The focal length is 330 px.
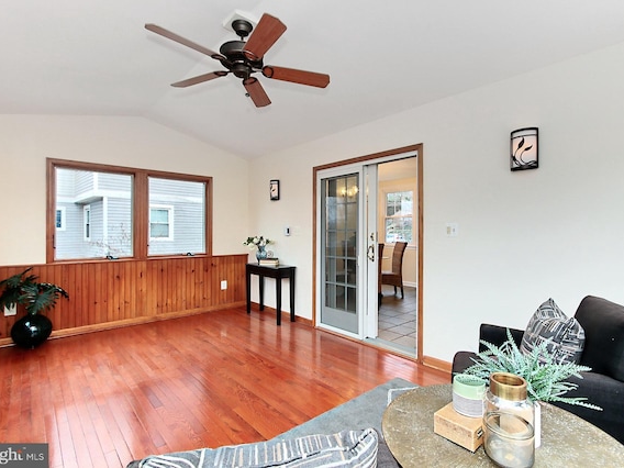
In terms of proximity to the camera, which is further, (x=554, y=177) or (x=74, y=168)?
(x=74, y=168)

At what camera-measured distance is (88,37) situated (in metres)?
2.41

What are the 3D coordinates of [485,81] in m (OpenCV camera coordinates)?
(1.39, -1.22, 2.61)

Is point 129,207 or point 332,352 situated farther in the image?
point 129,207

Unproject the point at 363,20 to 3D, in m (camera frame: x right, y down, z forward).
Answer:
(0.34, -1.42, 2.18)

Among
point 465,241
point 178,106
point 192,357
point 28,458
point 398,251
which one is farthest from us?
point 398,251

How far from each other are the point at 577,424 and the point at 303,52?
9.06 ft

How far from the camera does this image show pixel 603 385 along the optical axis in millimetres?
1375

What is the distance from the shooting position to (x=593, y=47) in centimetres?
209

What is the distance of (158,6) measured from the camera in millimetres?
2158

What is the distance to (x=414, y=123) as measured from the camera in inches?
125

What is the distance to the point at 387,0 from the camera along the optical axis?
1974mm

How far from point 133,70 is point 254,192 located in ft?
8.57

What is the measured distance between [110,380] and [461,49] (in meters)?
3.79

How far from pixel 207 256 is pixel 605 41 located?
194 inches

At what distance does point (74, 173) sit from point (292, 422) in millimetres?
3976

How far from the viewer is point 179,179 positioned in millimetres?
4925

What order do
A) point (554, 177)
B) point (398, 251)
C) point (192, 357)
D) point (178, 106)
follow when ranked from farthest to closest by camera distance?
1. point (398, 251)
2. point (178, 106)
3. point (192, 357)
4. point (554, 177)

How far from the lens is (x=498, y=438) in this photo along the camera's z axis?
0.95 metres

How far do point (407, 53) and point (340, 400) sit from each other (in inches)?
104

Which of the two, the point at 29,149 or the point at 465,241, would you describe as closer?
the point at 465,241

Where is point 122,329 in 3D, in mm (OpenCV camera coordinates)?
(-2415, 1215, 4317)

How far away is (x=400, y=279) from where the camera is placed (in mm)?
5765
